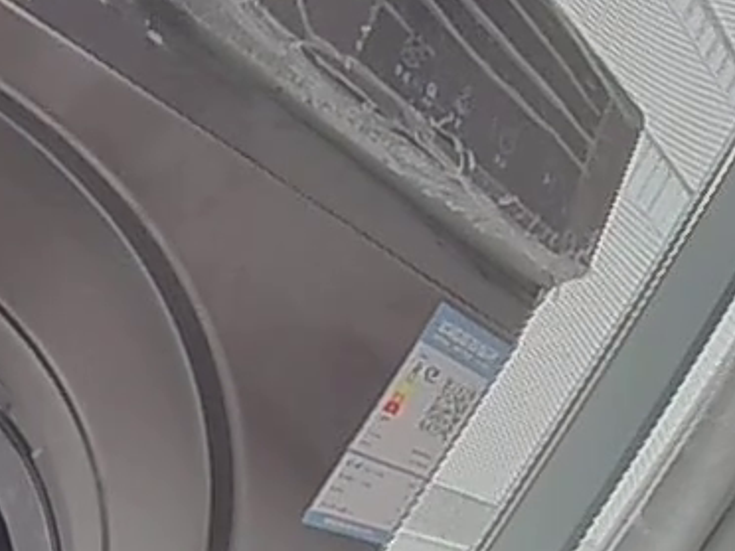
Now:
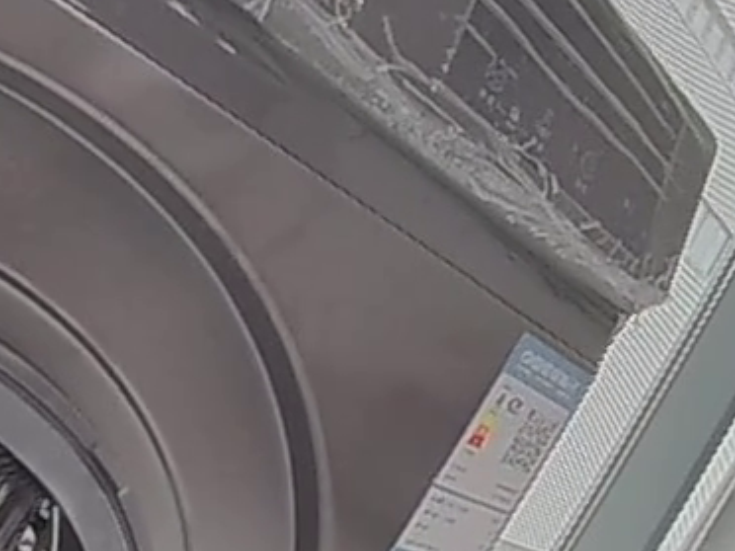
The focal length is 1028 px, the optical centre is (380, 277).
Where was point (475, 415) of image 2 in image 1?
[390, 384]
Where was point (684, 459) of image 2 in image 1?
[632, 418]
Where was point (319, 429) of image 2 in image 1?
[233, 395]
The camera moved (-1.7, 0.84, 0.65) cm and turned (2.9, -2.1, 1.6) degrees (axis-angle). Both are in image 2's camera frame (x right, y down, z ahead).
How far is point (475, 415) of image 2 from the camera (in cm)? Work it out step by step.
Match in image 1: (390, 384)
Lens distortion: small
Without the rotation = (390, 384) rotated by (-2.9, 2.1, -1.6) degrees = (432, 436)
Shift in x = 432 - 475 = -43 px
Pixels from centre = 432 - 380 = 52 px
Depth = (focal length · move right - pixels from centre · move ahead) / shift = (1028 · (-1.7) - 52 · 0.65) / (-43) = (-1747.6 - 33.8) / (-43) = -1781.4 / (-43) = 41.4 cm
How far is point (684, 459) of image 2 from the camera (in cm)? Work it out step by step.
Match in image 1: (632, 418)
Lens distortion: too large to triangulate
Estimated depth ≈ 206.2 cm
